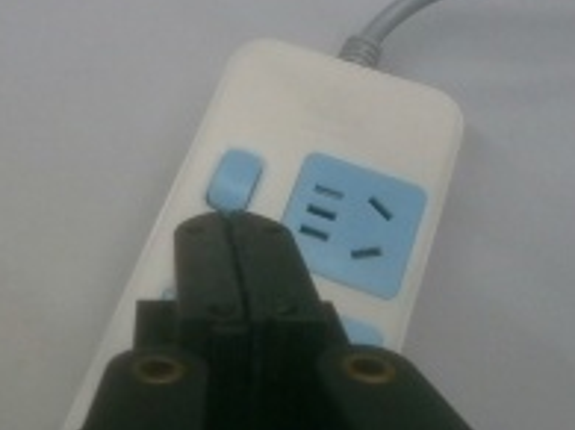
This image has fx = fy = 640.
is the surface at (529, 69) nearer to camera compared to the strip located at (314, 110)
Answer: No.
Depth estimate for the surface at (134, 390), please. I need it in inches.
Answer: Close to 2.6 inches.
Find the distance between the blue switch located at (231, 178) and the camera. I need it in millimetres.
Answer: The blue switch located at (231, 178) sits about 177 millimetres away.
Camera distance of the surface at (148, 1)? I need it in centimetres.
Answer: Maybe 23.5 centimetres.
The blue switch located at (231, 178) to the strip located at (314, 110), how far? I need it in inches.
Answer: It's about 1.3 inches.
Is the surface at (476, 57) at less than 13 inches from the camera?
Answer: Yes.
